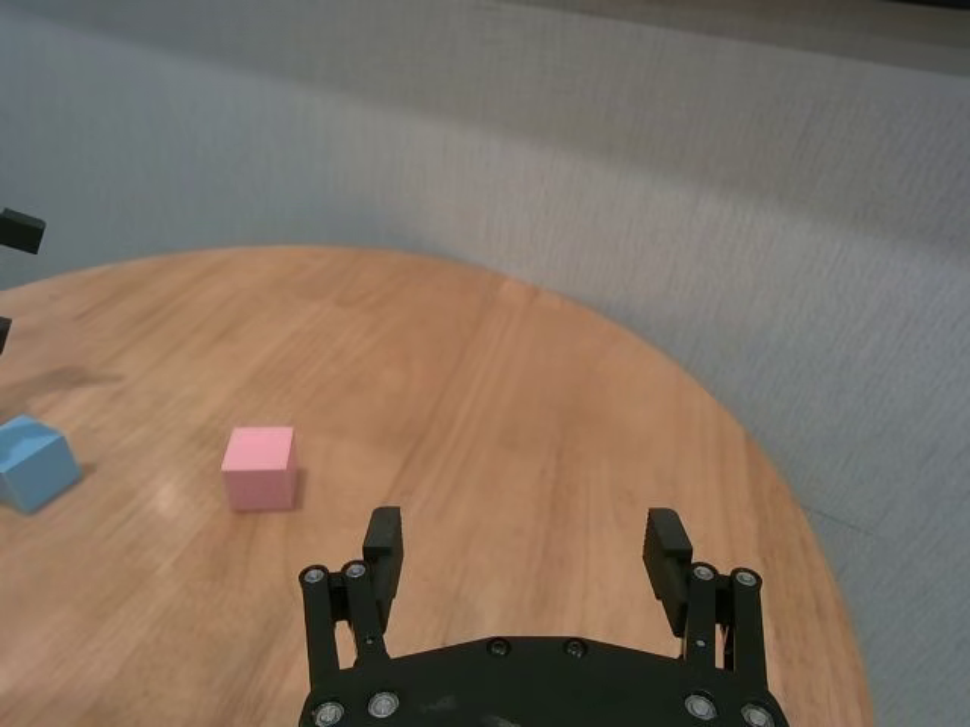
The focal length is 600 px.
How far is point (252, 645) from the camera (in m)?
0.244
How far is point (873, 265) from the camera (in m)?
0.384
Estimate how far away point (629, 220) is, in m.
0.452
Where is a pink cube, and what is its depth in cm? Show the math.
Location: (259, 468)
Endpoints: (258, 427), (261, 510)
Span in pixels = √((261 − 258)² + (510 − 427)²) = 83 px
Real span ≈ 4.1 cm
Depth = focal length × real span / span in pixels = 600 × 4.1 / 83 = 29.6 cm
